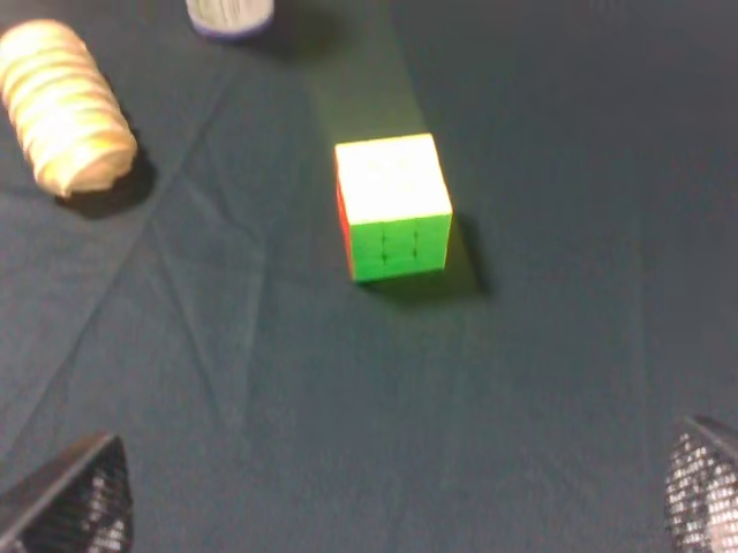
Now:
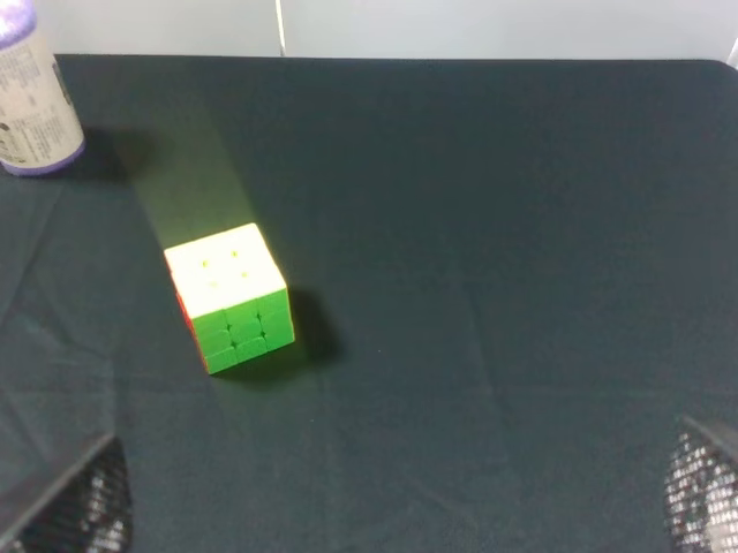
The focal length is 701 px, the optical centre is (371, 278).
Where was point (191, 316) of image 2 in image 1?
[350, 221]
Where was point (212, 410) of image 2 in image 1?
[350, 319]
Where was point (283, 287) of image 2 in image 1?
[448, 212]
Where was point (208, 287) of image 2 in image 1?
[372, 194]
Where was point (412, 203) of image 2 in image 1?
[603, 142]
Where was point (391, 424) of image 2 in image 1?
[528, 379]
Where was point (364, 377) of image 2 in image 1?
[510, 323]
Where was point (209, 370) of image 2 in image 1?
[354, 277]
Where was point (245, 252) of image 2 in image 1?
[416, 164]
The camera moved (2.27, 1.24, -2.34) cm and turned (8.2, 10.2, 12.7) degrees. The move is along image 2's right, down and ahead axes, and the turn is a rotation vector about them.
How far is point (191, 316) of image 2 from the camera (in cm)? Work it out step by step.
In image 1: (350, 221)
Lens distortion: small
Without the rotation = (350, 221) rotated by (-8.2, -10.2, -12.7) degrees = (223, 341)
Disparity in x = 223 − 191 = 32 px
Pixels from centre = 223 − 371 = -148 px
Depth = (focal length × move right − pixels from centre × move ahead) ÷ disparity = (701 × 2.27 − (-148) × (-2.34)) ÷ 32 = (1591.27 − 346.32) ÷ 32 = 1244.95 ÷ 32 = 38.9 cm
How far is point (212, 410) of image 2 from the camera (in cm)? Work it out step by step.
In image 1: (350, 319)
Lens distortion: small
Without the rotation = (350, 319) rotated by (-8.2, -10.2, -12.7) degrees = (244, 441)
Disparity in x = 244 − 212 = 32 px
Pixels from centre = 244 − 371 = -127 px
Depth = (focal length × move right − pixels from centre × move ahead) ÷ disparity = (701 × 2.27 − (-127) × (-2.34)) ÷ 32 = (1591.27 − 297.18) ÷ 32 = 1294.09 ÷ 32 = 40.4 cm
